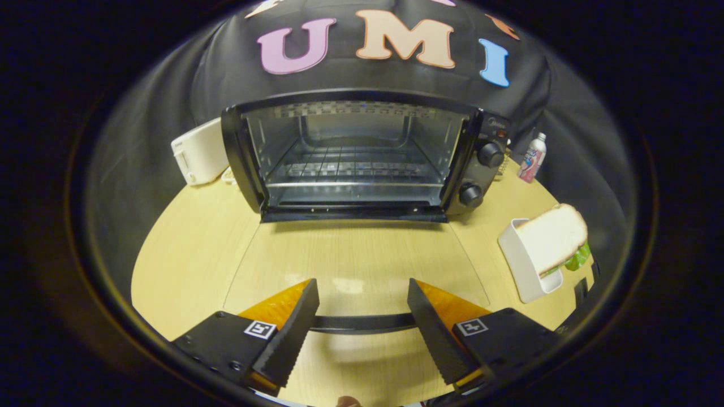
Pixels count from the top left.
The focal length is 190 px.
Operator: Please tell me the depth of the spot at x=264, y=270 as seen from the camera. Use centimeters. Roughly is fine. Tell me briefly.
Robot: Around 19 cm.
Operator: The spot at x=249, y=151 and the spot at x=307, y=196: how much farther off is the second one? Use centimeters. Roughly is fine. Tell me briefly.
Robot: Approximately 8 cm.
Operator: depth of the spot at x=495, y=154
Use centimeters. Roughly is fine. Tell me briefly.
Robot: Around 17 cm.
Operator: Can you tell how far the spot at x=392, y=272 is from the camera? Use centimeters. Roughly is fine. Tell me briefly.
Robot: Looks like 21 cm.
Operator: Depth comparison between the spot at x=407, y=260 and the spot at x=481, y=214: which is farther? Tell me briefly.
Robot: Probably the spot at x=481, y=214.
Operator: If I drew a straight line from the spot at x=407, y=260 to the spot at x=307, y=196, how long would it be? Use centimeters. Roughly is fine. Tell me briefly.
Robot: About 16 cm.
